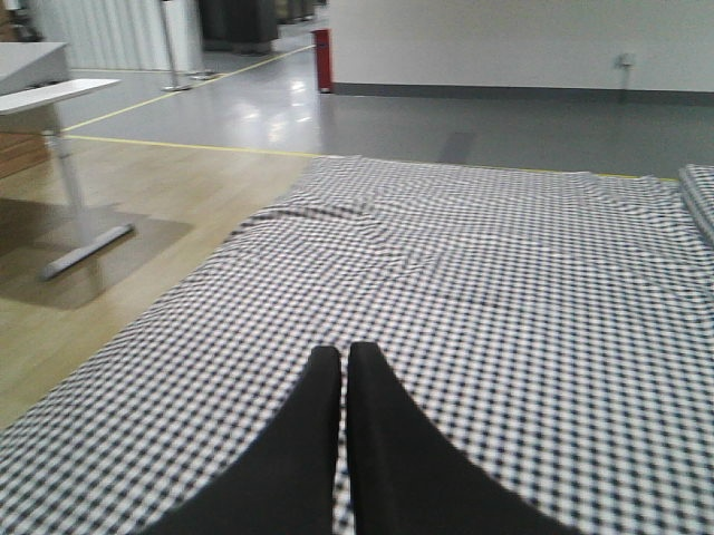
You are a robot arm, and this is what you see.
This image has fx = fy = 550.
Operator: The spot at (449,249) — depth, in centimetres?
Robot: The depth is 114.1 centimetres.
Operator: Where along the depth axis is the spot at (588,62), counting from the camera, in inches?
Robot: Estimated at 168.2 inches.
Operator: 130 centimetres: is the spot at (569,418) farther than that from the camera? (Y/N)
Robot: N
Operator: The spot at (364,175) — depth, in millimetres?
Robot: Roughly 1575 millimetres from the viewpoint.
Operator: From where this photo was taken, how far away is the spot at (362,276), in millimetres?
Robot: Roughly 1045 millimetres from the viewpoint.
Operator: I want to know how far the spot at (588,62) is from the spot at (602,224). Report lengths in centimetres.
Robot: Straight line: 357.0 centimetres.
